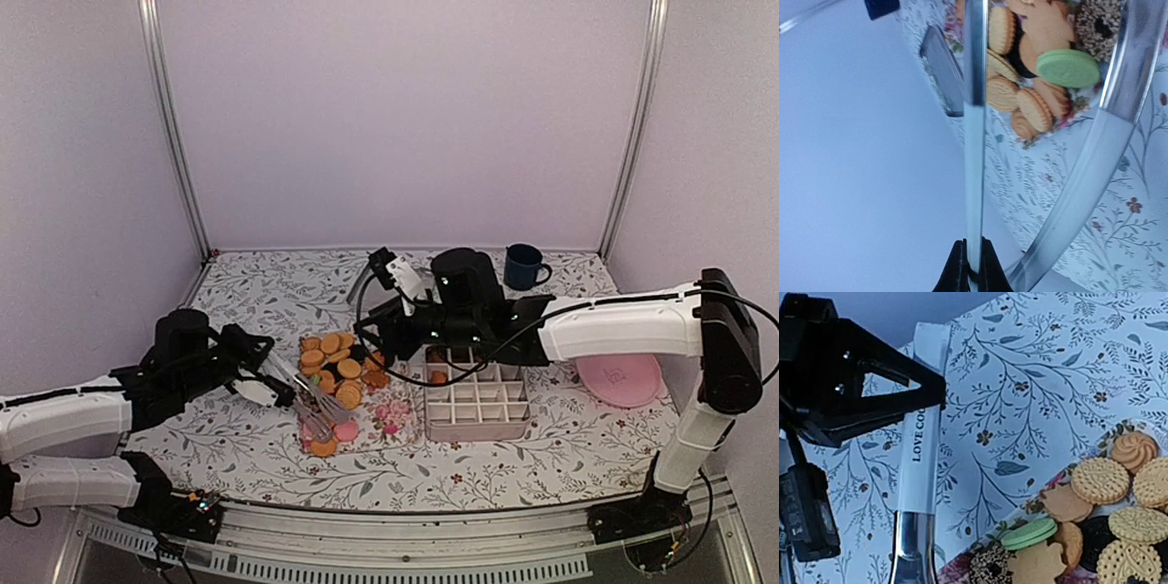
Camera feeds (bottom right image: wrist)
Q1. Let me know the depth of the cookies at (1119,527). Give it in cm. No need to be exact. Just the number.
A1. 26

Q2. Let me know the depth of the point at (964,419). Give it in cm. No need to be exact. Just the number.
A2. 43

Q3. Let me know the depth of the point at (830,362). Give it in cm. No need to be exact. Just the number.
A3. 23

